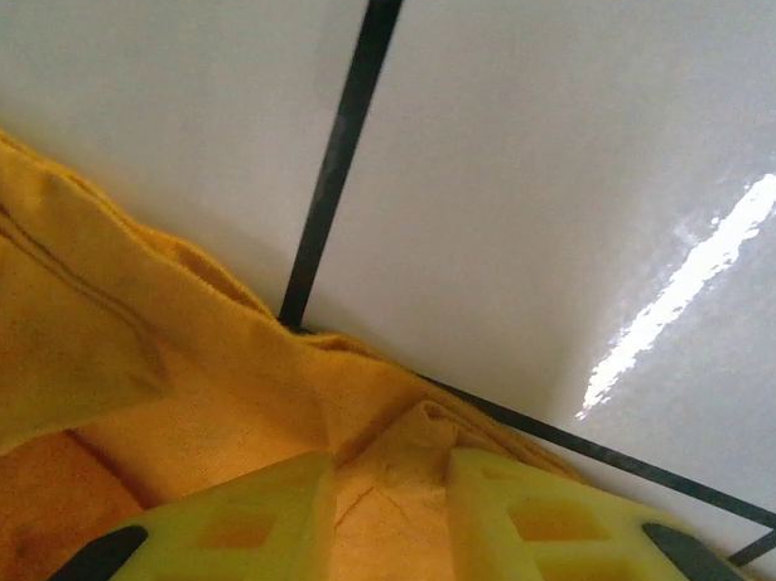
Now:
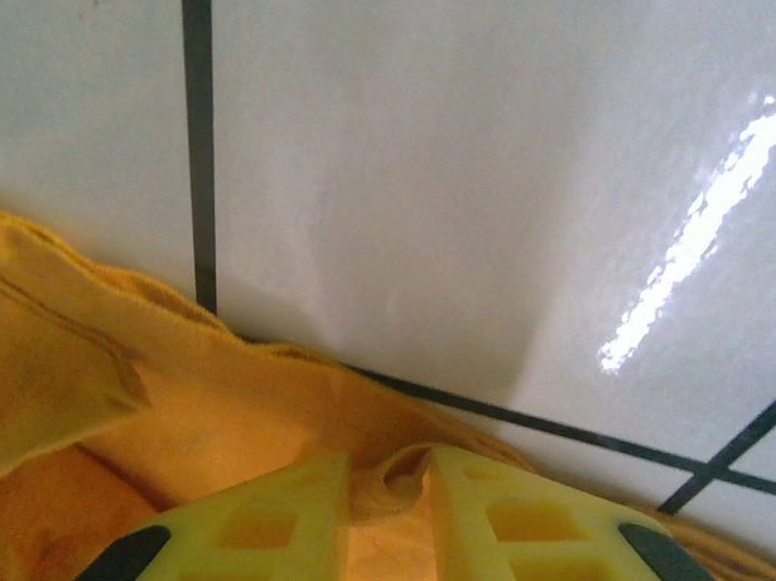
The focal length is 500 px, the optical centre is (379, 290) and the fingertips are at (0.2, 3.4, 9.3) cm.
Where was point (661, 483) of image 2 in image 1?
[728, 531]
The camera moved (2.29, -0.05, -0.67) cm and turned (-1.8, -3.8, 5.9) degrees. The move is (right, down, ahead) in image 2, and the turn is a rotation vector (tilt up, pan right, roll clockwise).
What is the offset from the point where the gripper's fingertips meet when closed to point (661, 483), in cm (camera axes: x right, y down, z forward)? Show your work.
Match in image 1: (728, 531)
Lens distortion: small
Without the rotation = (728, 531) rotated by (1.8, 3.8, -5.9) degrees = (798, 484)
Disparity in x = 798 - 661 = 137 px
Pixels from centre = 798 - 379 = 419 px
Depth = (focal length * move right - pixels from centre * move ahead) / disparity = (500 * 2.29 - 419 * (-0.67)) / 137 = (1145 - (-280.73)) / 137 = 1425.73 / 137 = 10.4 cm
Right of the camera: about 6.0 cm
Down from the camera: about 4.1 cm
Offset = (right, down, depth) - fingertips = (6.0, 4.1, 10.4) - (0.2, 3.4, 9.3) = (5.8, 0.7, 1.1) cm
Between the fingers? no
